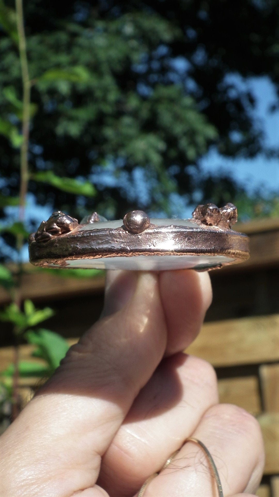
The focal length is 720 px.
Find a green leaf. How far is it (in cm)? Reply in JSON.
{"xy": [65, 183], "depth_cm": 52.5}
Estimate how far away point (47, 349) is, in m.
0.496
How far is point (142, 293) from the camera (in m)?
0.380
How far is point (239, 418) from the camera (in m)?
0.416
